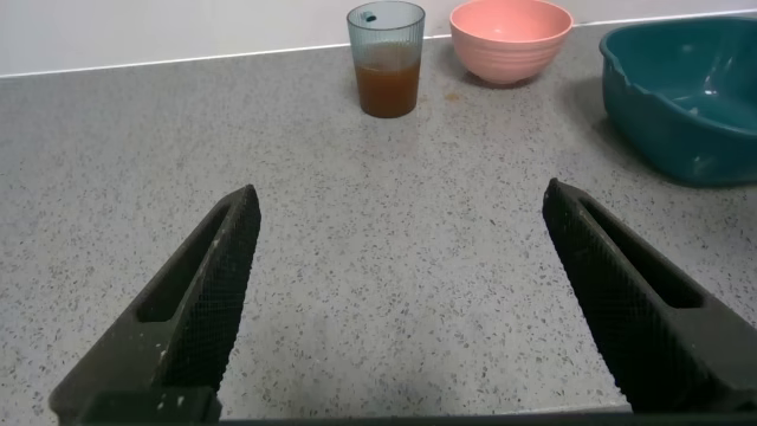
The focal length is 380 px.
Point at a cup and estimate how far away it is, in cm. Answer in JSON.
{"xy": [386, 58], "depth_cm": 40.2}
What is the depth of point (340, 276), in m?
0.31
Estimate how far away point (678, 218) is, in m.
0.33
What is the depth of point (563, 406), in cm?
23.2
